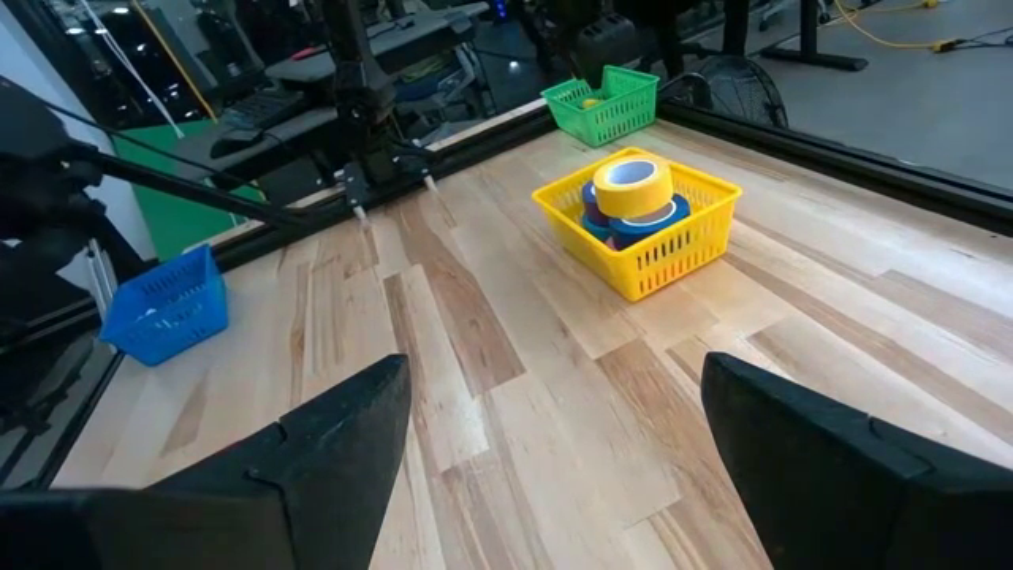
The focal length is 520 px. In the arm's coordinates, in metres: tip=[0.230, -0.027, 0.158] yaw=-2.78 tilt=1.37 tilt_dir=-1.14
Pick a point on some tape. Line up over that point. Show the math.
Tape: at (635, 176)
Spot straight below the gripper: below the picture
Error right in the picture ≈ 0.058 m
Error up in the picture ≈ 0.313 m
Picture right, in the arm's axes = (cos(yaw), sin(yaw)) = (cos(-2.78), sin(-2.78)) = (-0.935, -0.354)
Picture up, in the arm's axes = (-sin(yaw), cos(yaw)) = (0.354, -0.935)
Move = error right × picture right + error up × picture up = 0.058 × (-0.935, -0.354) + 0.313 × (0.354, -0.935) = (0.057, -0.313) m
Goal = tip + move = (0.230, -0.027) + (0.057, -0.313) = (0.287, -0.340) m
Length of the move = √(0.057² + (-0.313)²) = 0.318 m
Lined up already (within 0.02 m)? 0.318 ≥ 0.02, so no
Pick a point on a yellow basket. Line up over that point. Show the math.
Yellow basket: at (641, 268)
Spot straight below the gripper: below the picture
Error right in the picture ≈ 0.040 m
Error up in the picture ≈ 0.237 m
Picture right, in the arm's axes = (cos(yaw), sin(yaw)) = (cos(-2.78), sin(-2.78)) = (-0.935, -0.354)
Picture up, in the arm's axes = (-sin(yaw), cos(yaw)) = (0.354, -0.935)
Move = error right × picture right + error up × picture up = 0.040 × (-0.935, -0.354) + 0.237 × (0.354, -0.935) = (0.046, -0.236) m
Goal = tip + move = (0.230, -0.027) + (0.046, -0.236) = (0.276, -0.263) m
Length of the move = √(0.046² + (-0.236)²) = 0.240 m
Lined up already (within 0.02 m)? 0.240 ≥ 0.02, so no
